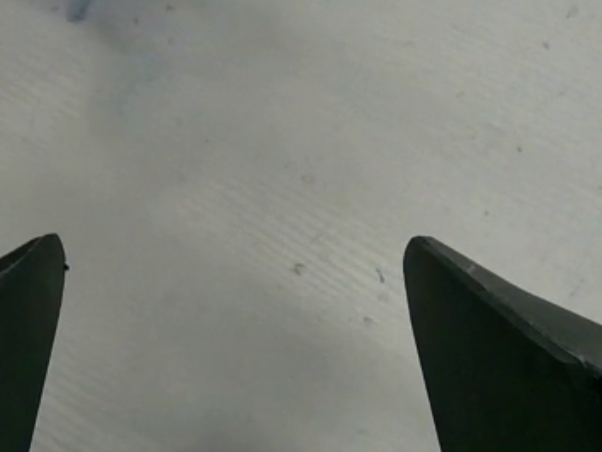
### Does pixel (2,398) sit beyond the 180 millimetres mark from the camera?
No.

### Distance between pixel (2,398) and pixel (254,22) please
205 millimetres.

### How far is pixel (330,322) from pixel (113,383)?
83 millimetres.

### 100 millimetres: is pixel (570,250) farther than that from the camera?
Yes.

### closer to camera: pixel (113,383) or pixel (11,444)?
Pixel (11,444).

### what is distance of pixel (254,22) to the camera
277 millimetres.

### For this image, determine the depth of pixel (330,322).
255 millimetres.

